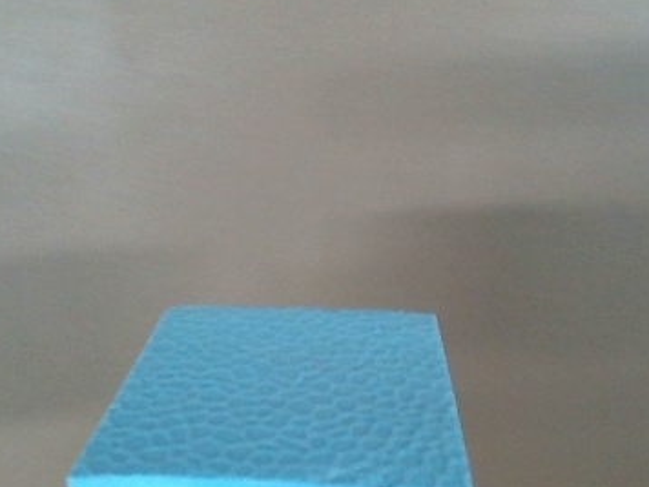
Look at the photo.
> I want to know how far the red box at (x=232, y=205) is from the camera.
No red box visible
